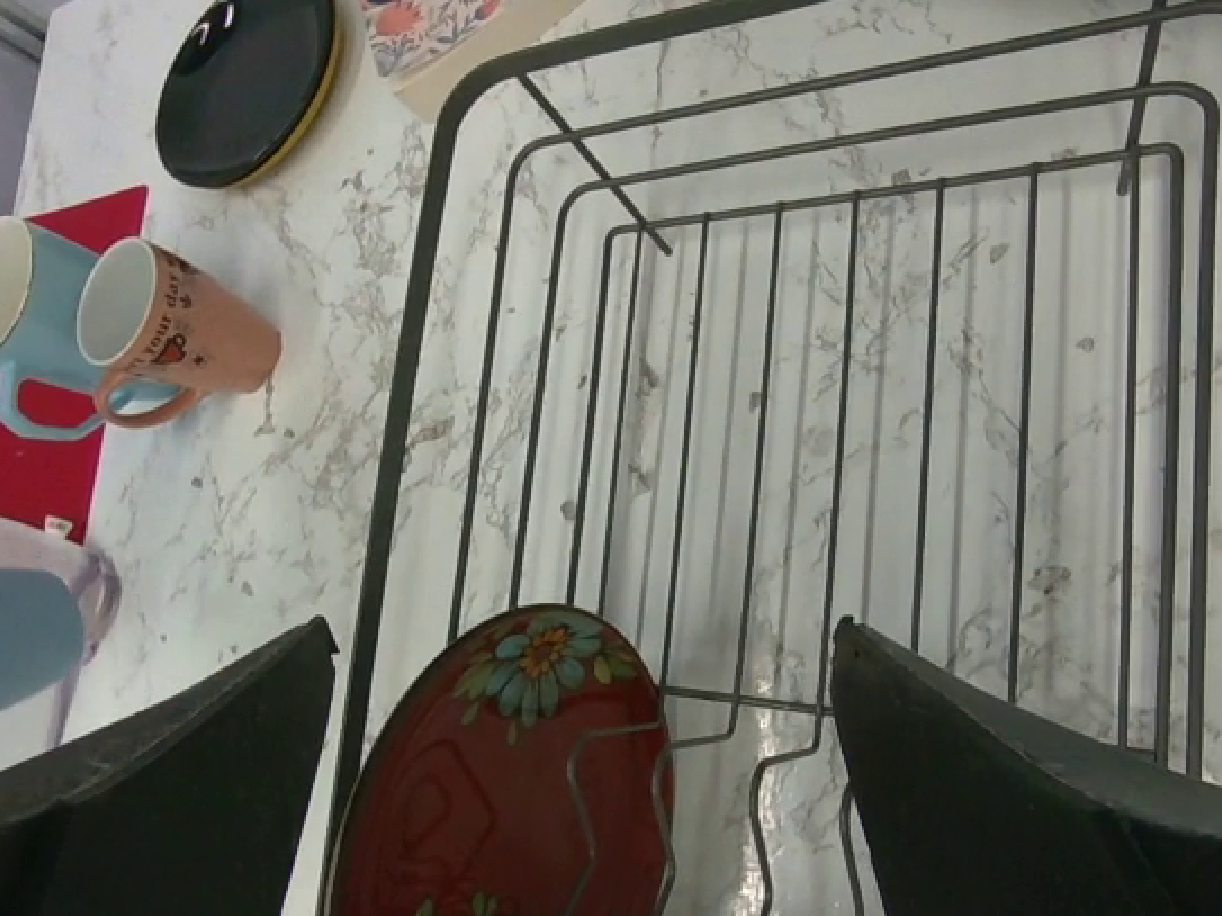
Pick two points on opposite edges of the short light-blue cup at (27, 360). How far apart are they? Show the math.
Actual span ~ 11.2 cm
Endpoints: (27, 223), (27, 437)
Span in pixels = 437 - 223 = 214 px
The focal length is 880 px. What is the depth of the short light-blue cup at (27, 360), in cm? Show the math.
Distance from the camera = focal length * actual span / span in pixels = 880 * 11.2 / 214 = 46.1 cm
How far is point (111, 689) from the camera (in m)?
0.533
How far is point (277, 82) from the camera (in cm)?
52.7
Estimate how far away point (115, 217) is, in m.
0.626
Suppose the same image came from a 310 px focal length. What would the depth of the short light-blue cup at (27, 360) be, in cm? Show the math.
Distance from the camera = focal length * actual span / span in pixels = 310 * 11.2 / 214 = 16.2 cm
